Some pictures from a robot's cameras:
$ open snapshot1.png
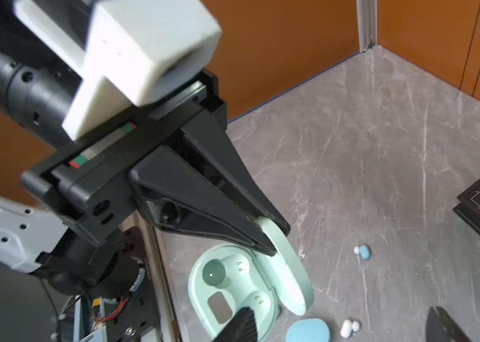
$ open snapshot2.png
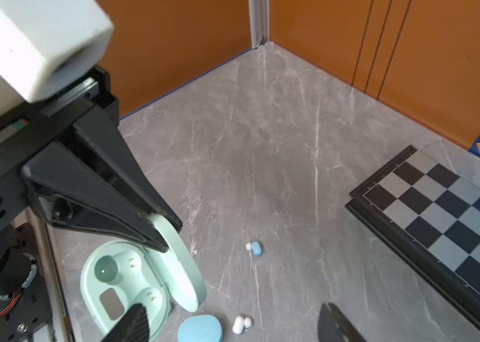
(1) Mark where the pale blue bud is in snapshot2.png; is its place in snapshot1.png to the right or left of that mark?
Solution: right
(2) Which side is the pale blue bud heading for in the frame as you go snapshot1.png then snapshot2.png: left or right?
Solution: left
